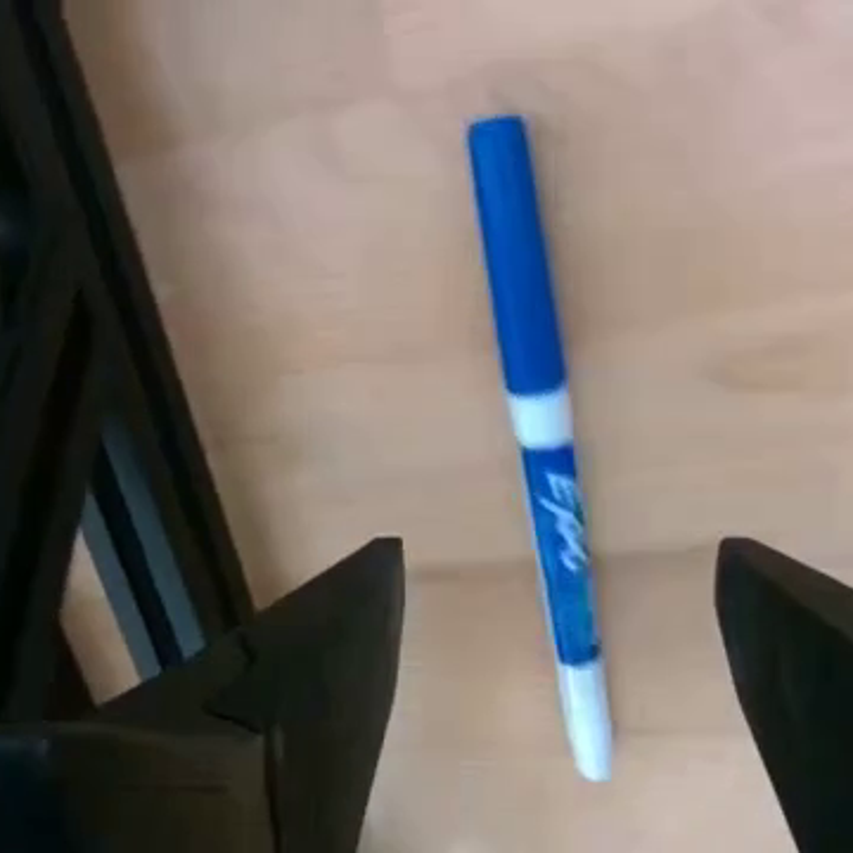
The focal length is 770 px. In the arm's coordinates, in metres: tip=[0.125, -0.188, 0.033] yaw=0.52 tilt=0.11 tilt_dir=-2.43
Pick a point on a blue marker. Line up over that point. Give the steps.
Blue marker: at (531, 347)
Going straight down, the gripper lands at: (543, 470)
Gap right in the picture ≈ -0.003 m
Gap up in the picture ≈ 0.023 m
Picture right, in the arm's axes = (cos(yaw), sin(yaw)) = (cos(0.52), sin(0.52)) = (0.868, 0.497)
Picture up, in the arm's axes = (-sin(yaw), cos(yaw)) = (-0.497, 0.868)
Move = gap right × picture right + gap up × picture up = -0.003 × (0.868, 0.497) + 0.023 × (-0.497, 0.868) = (-0.014, 0.018) m
Goal = tip + move = (0.125, -0.188) + (-0.014, 0.018) = (0.111, -0.170) m
Length of the move = √((-0.014)² + 0.018²) = 0.023 m
Lined up to begin with (within 0.02 m)? 0.023 ≥ 0.02, so no
